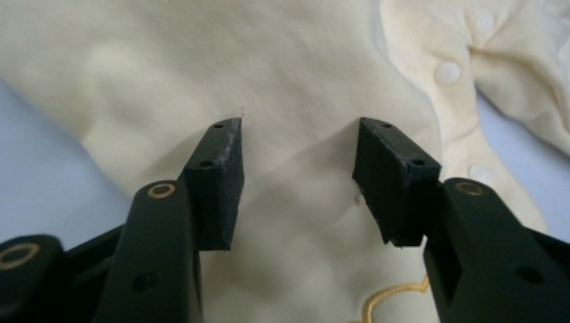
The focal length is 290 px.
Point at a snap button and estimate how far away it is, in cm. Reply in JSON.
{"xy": [448, 72], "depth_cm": 17.7}
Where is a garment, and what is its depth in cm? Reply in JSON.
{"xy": [139, 70], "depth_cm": 13.1}
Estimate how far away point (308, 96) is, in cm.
12.3
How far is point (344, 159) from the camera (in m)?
0.13
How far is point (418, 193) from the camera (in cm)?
8.3
